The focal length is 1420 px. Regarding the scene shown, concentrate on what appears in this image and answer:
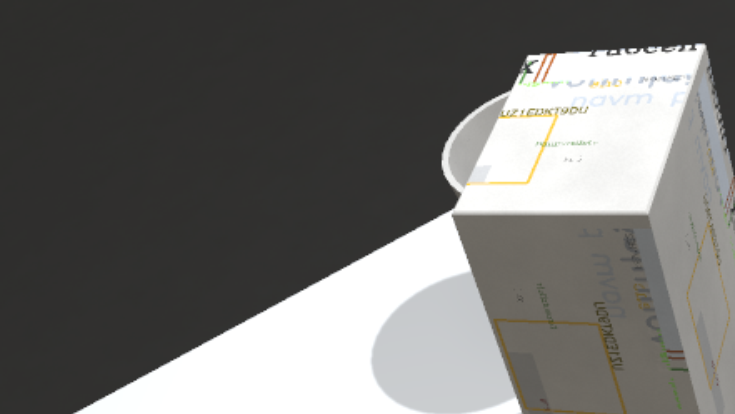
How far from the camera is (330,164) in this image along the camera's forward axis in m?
2.408

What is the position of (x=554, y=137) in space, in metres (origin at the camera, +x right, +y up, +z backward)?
(0.062, 0.023, -0.481)

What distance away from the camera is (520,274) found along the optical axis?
1.553 feet

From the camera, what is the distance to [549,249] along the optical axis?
0.461 metres

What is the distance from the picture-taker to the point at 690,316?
478mm

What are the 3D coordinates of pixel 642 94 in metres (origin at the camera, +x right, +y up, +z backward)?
(0.092, 0.038, -0.485)

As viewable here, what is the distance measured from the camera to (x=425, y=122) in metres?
2.417

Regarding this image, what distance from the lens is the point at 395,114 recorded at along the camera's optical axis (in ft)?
8.095

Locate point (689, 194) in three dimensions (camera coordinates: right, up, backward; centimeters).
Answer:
(10.6, 0.4, -47.8)

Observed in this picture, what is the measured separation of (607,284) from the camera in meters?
0.462

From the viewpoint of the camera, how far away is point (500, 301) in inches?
19.11

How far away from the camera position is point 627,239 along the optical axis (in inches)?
17.58
